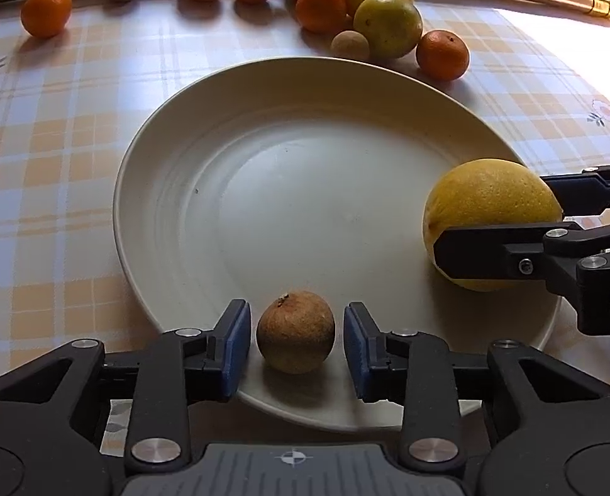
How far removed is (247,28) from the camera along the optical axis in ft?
1.008

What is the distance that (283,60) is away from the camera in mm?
240

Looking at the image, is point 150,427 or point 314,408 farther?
point 314,408

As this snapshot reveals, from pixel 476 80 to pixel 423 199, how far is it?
147mm

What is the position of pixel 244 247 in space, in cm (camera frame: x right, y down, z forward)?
(-2.5, 0.0, 19.9)

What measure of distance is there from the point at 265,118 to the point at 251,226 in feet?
0.222

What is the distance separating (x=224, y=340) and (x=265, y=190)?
11.8 cm

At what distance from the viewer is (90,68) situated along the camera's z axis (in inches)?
10.17

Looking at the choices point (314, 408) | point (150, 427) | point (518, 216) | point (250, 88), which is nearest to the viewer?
point (150, 427)

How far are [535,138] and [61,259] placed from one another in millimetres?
293

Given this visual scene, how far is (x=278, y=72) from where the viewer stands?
240 mm

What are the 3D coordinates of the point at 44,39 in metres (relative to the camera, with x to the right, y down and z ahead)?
(-0.183, -0.141, 0.269)

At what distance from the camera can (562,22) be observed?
1.414 ft

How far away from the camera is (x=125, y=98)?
246 millimetres

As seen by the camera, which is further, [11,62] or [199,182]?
[11,62]

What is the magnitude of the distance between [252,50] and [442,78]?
131 millimetres

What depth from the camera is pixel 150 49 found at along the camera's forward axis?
277 millimetres

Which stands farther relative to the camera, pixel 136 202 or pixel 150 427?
pixel 136 202

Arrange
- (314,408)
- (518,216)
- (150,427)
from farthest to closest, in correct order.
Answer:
1. (518,216)
2. (314,408)
3. (150,427)

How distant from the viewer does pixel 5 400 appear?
72 mm

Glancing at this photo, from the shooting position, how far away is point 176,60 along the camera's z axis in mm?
273

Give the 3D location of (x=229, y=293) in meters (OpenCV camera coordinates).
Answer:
(-0.030, 0.018, 0.185)
